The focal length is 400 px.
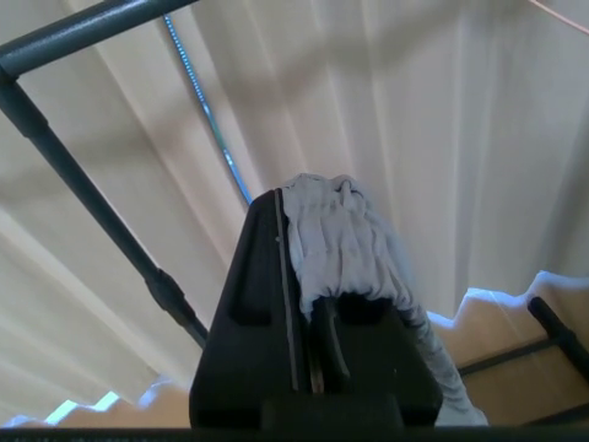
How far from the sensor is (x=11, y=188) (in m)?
0.62

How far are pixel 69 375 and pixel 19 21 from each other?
3.261 ft

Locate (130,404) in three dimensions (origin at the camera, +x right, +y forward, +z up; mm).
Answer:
(-538, 1269, -603)

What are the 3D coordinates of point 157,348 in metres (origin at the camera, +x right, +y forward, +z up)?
(-0.371, 1.055, -0.343)

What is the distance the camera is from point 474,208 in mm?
936

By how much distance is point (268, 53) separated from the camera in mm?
590

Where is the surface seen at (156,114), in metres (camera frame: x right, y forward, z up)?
(-0.218, 0.615, 0.168)

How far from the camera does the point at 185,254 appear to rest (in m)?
0.85

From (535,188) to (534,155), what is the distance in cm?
9.7

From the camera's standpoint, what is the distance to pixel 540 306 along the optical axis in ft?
3.85

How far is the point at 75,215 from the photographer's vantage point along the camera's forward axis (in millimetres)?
710

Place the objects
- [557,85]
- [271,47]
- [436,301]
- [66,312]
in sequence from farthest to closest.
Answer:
[436,301] > [66,312] > [557,85] > [271,47]

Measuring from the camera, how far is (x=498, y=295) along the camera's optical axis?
121.9 cm

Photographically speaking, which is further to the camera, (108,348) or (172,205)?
(108,348)

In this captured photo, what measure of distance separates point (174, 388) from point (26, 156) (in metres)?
0.94

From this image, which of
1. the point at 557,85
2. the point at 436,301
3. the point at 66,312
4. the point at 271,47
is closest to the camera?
the point at 271,47

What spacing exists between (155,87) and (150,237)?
30.5cm

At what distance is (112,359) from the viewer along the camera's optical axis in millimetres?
1108

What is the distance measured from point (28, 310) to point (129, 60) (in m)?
0.66

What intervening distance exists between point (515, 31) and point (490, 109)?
0.463 feet

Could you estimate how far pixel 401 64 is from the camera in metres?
0.65

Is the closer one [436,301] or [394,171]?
[394,171]

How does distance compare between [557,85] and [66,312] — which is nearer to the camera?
[557,85]
